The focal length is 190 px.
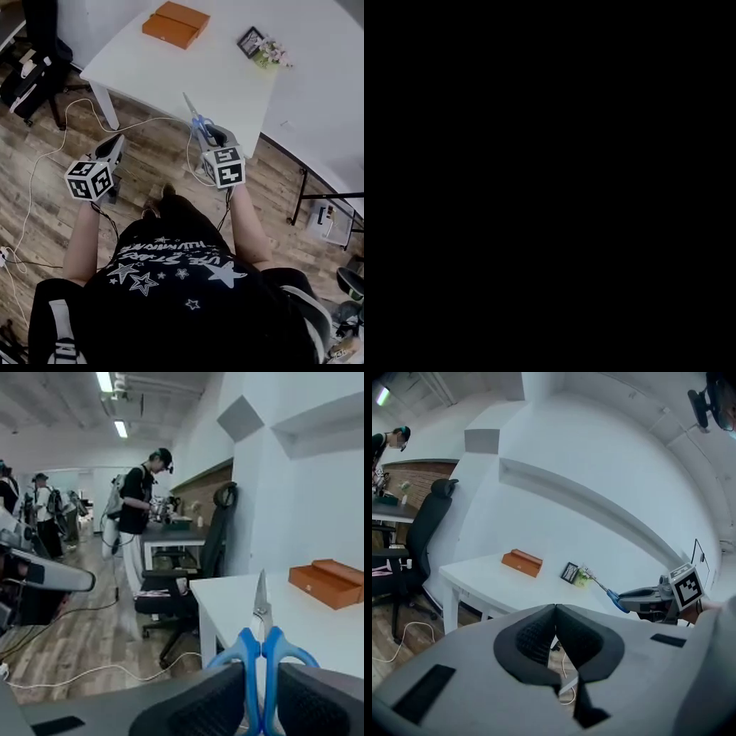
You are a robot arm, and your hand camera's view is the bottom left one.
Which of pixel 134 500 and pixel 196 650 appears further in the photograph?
pixel 134 500

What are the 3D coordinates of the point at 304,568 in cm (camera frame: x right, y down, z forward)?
(51.5, 5.8, 68.3)

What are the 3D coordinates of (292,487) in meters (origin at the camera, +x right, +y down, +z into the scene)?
(0.665, -0.447, 1.022)

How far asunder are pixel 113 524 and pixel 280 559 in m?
1.861

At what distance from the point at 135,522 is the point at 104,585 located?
1.353 meters

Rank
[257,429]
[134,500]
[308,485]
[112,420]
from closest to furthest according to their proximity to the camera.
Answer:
[308,485], [257,429], [134,500], [112,420]

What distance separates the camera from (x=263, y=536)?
1125mm

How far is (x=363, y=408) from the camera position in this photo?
1.460 feet

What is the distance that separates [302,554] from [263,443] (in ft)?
2.386

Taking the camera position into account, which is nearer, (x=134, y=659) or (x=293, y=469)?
(x=293, y=469)

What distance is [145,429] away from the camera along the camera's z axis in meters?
5.640

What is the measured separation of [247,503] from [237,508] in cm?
15.0

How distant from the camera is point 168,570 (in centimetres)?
120.7

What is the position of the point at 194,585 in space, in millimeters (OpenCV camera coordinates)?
(40, 116, 699)

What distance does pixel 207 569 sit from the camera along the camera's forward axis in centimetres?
130.8

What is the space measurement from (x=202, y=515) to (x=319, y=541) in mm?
2275

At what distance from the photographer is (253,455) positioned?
1.105 meters

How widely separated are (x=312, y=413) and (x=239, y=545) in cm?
94.6

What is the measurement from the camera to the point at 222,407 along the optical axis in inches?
47.44

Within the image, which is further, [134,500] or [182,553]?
[134,500]

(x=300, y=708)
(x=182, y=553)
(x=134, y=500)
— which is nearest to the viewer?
(x=300, y=708)

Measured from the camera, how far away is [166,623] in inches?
70.23

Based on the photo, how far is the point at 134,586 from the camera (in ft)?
7.738
